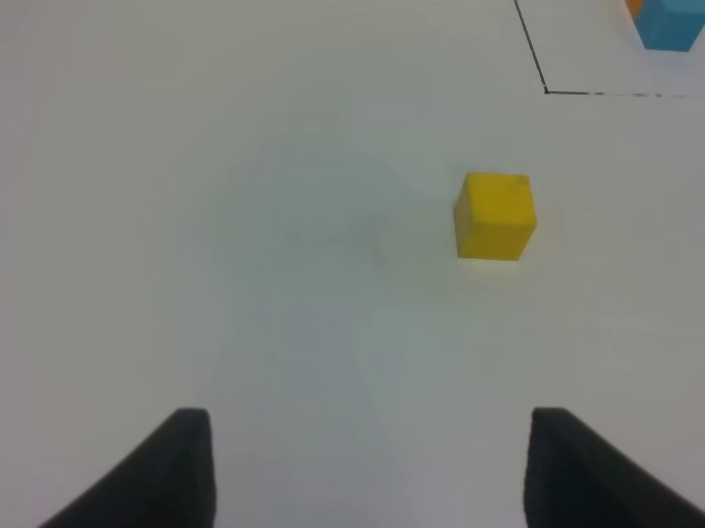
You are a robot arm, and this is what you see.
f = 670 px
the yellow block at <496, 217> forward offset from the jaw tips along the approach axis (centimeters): 27.0
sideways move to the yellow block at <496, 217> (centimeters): right by 7.9
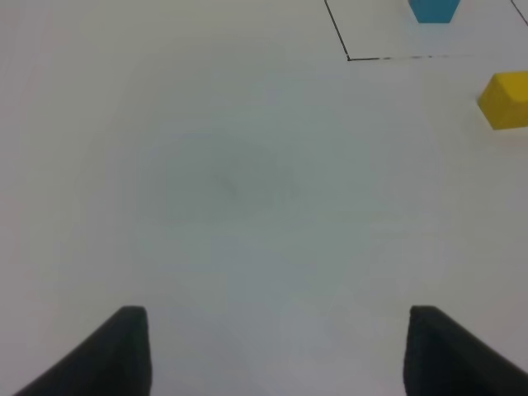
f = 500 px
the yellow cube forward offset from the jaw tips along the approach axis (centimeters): 36.5
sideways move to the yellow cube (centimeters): right by 21.7
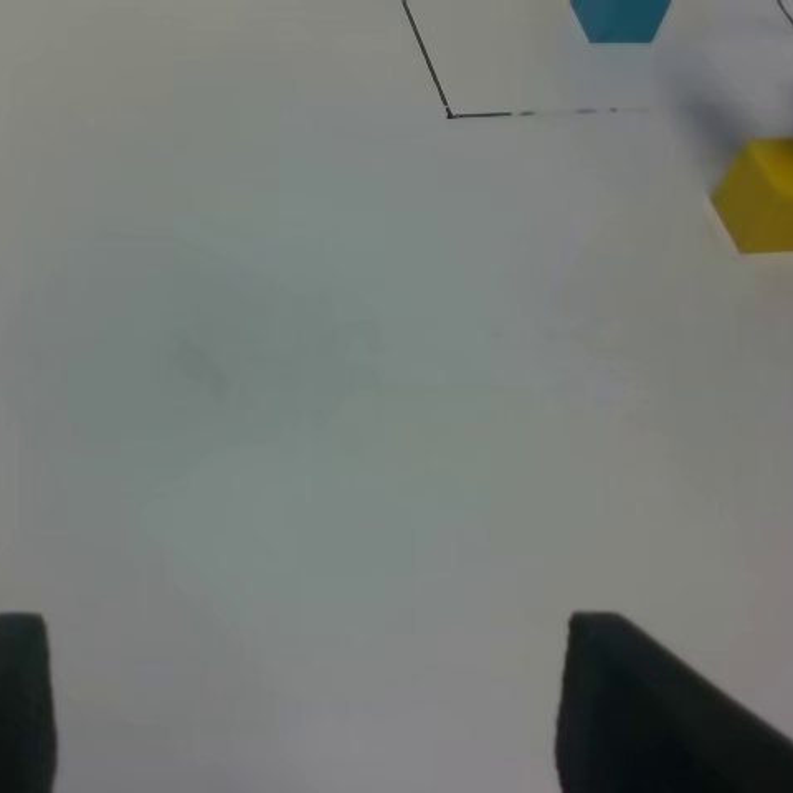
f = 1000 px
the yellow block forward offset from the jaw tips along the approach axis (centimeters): 36.4
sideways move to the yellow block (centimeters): right by 21.8
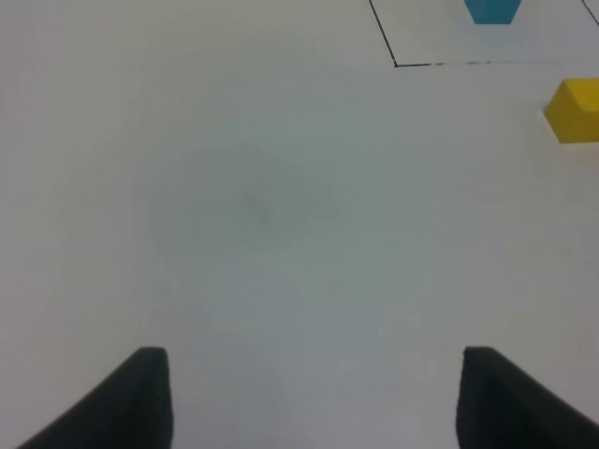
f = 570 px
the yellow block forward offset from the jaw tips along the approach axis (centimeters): 36.4
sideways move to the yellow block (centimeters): right by 21.7
